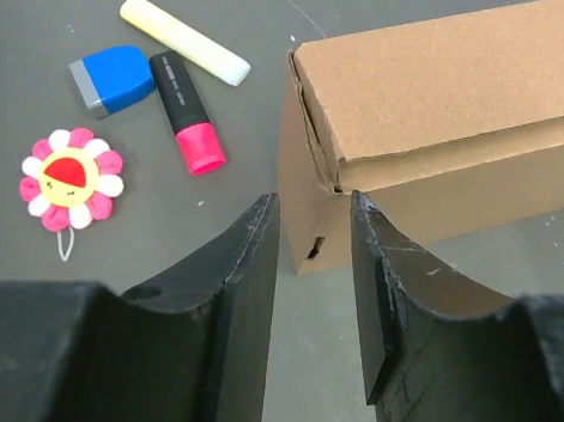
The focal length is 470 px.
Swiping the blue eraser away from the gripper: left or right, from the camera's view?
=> left
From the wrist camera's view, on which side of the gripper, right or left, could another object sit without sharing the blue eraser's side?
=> right
